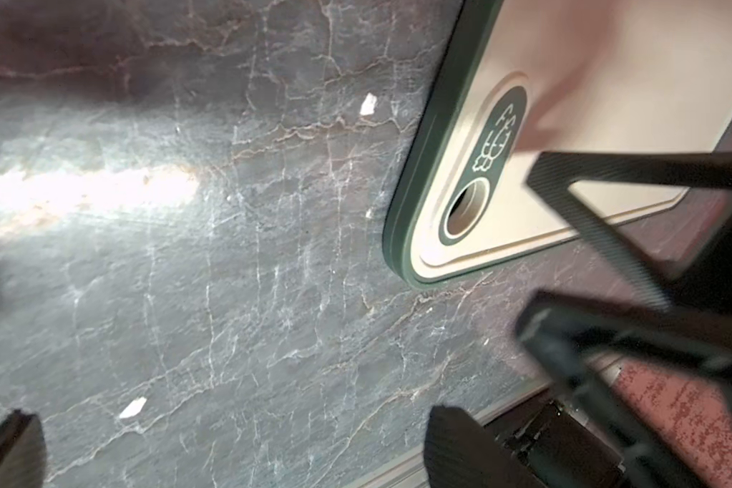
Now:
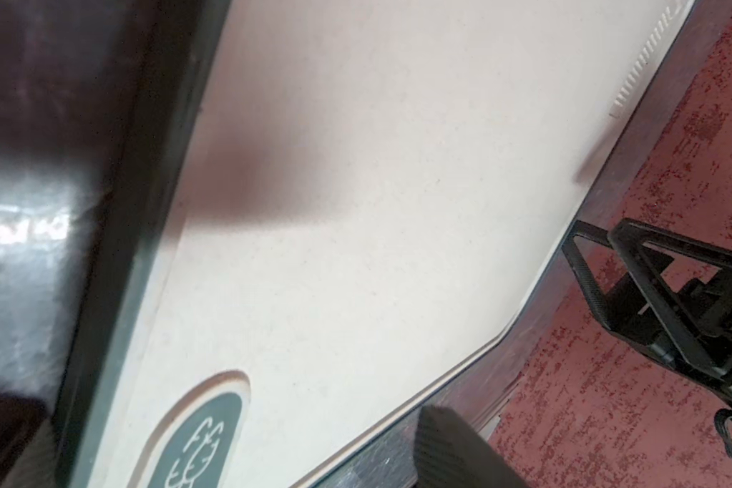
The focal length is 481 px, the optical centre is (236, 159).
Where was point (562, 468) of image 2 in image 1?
[700, 428]
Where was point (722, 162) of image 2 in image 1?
out of view
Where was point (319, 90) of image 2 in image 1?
out of view
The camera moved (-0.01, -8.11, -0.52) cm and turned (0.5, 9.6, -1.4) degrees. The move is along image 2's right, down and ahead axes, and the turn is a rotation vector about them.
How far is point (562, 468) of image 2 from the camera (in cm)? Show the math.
In image 1: (700, 428)
Lens distortion: small, but non-square pixels can throw off triangulation
Estimated depth ~ 67.5 cm
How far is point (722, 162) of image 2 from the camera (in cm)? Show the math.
In image 1: out of view, so can't triangulate
Estimated depth ~ 57.0 cm
